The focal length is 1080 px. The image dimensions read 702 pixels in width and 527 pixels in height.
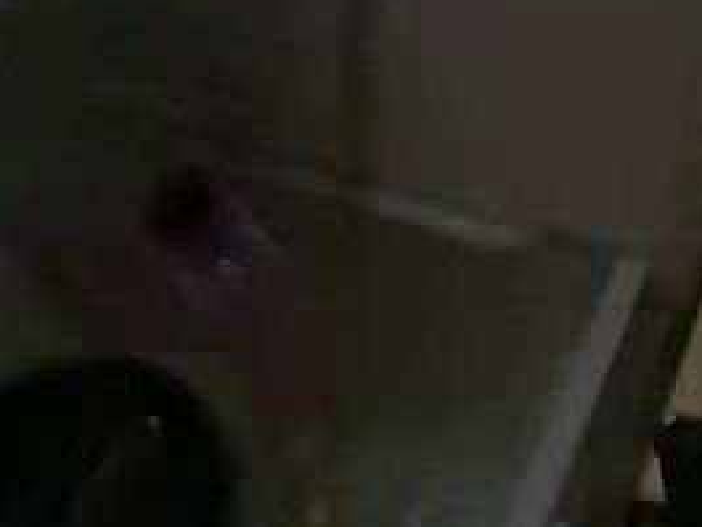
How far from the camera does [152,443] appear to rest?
0.103 meters

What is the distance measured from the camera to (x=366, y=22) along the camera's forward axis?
327 millimetres

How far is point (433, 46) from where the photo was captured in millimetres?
324

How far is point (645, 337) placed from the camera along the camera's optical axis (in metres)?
0.385

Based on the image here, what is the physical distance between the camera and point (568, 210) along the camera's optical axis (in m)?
0.363

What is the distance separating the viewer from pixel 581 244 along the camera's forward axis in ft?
1.228

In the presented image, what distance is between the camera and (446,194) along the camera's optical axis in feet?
1.226

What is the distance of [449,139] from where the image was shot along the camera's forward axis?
351mm

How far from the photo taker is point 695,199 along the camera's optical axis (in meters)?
0.341

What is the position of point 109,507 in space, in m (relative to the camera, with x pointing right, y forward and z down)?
(-0.020, 0.088, 0.020)
